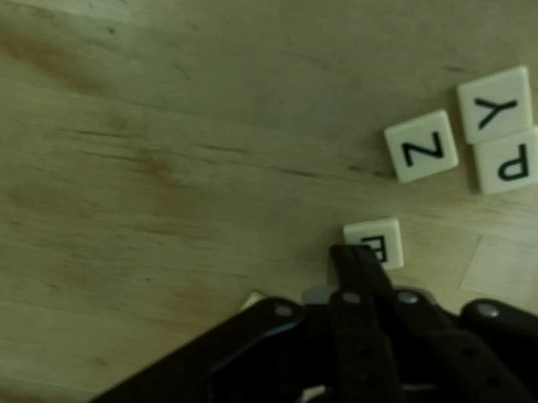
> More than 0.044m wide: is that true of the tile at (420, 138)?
No
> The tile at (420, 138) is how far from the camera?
Looks like 14.8cm.
